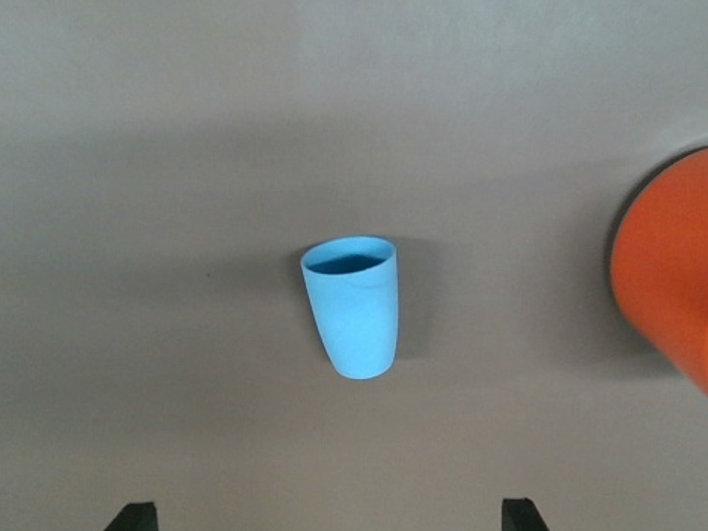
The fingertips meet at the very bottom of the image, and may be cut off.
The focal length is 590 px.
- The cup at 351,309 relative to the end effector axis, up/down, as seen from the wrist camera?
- up by 1.6 centimetres
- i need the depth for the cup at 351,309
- ~45.7 centimetres
